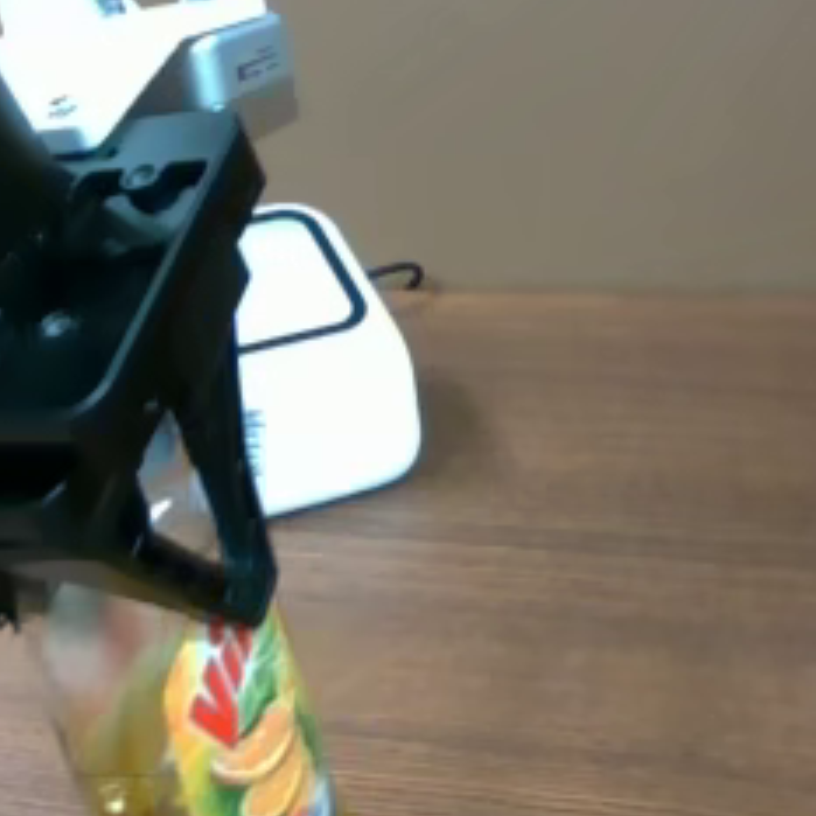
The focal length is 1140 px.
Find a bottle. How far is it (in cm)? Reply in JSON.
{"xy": [173, 688], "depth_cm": 23.0}
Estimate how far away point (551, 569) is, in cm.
41.5
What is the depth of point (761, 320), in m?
0.579
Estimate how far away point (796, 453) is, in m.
0.468
